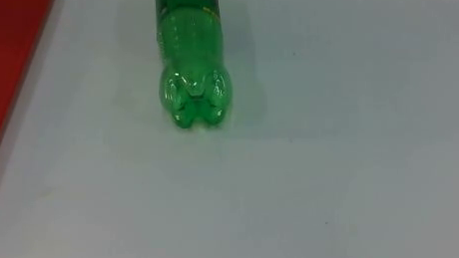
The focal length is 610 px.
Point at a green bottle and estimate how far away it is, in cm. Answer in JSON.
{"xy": [195, 79], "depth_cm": 49.9}
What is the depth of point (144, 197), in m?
0.480
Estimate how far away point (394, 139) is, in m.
0.509
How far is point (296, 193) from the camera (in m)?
0.476
